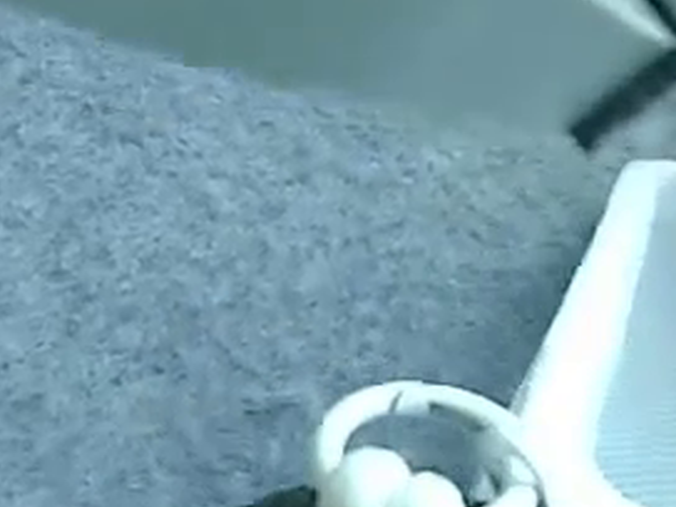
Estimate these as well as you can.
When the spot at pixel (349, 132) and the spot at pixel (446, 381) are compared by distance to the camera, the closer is the spot at pixel (446, 381).
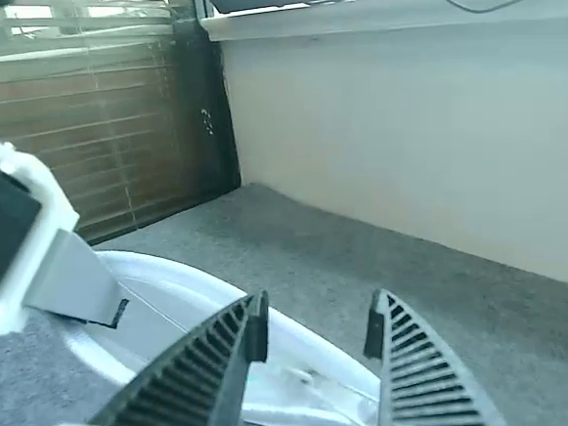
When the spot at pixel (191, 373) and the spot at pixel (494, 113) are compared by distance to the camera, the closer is the spot at pixel (191, 373).
